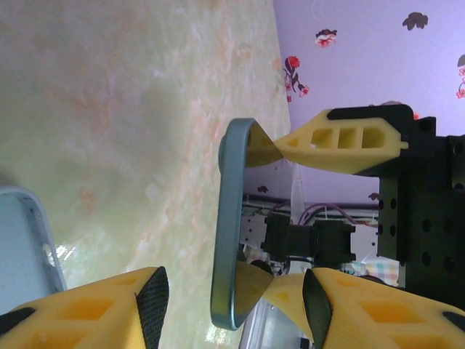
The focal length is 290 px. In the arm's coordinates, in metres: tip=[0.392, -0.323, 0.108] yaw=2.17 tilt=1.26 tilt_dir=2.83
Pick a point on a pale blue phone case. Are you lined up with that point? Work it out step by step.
Pale blue phone case: pixel (25, 241)
Where the gripper would land if it went straight down: (55, 245)
Gap right in the image ≈ -0.011 m
Gap up in the image ≈ 0.003 m
Image right, in the arm's axes = (cos(yaw), sin(yaw)) = (cos(2.17), sin(2.17)) = (-0.564, 0.826)
Image up, in the arm's axes = (-sin(yaw), cos(yaw)) = (-0.826, -0.564)
Move = gap right · image right + gap up · image up = -0.011 · (-0.564, 0.826) + 0.003 · (-0.826, -0.564) = (0.004, -0.011) m
Goal = tip + move = (0.392, -0.323) + (0.004, -0.011) = (0.396, -0.334) m
Distance to move = √(0.004² + (-0.011)²) = 0.012 m
Lined up (within 0.02 m)? 0.012 < 0.02, so yes
